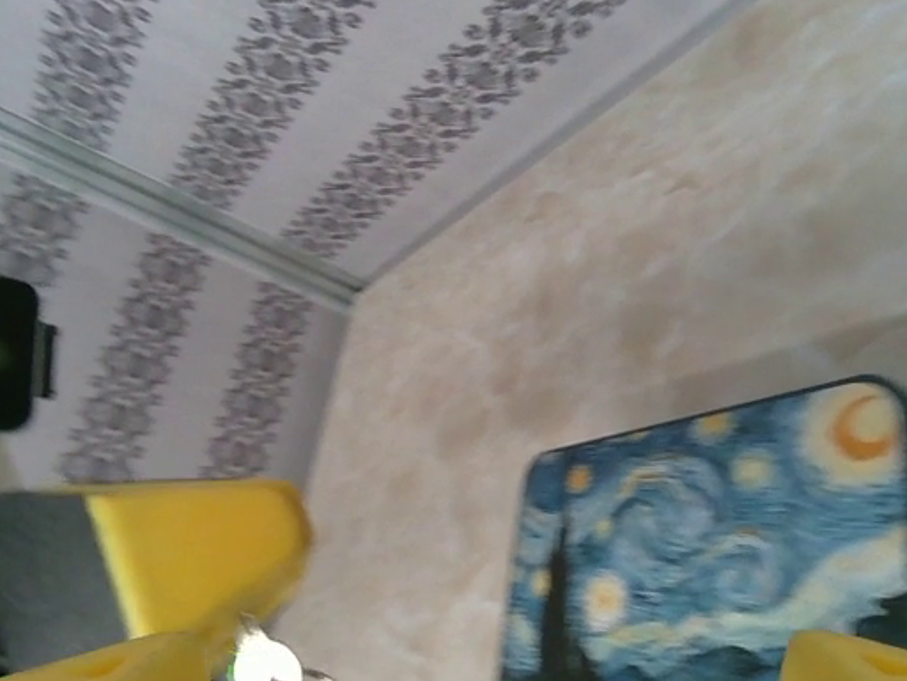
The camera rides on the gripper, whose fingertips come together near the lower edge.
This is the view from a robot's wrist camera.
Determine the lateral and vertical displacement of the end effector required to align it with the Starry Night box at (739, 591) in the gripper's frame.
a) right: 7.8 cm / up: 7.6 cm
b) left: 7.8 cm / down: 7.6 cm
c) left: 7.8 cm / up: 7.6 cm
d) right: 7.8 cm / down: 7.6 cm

d) right: 7.8 cm / down: 7.6 cm

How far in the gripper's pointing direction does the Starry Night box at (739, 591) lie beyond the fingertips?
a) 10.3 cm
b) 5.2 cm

a) 10.3 cm

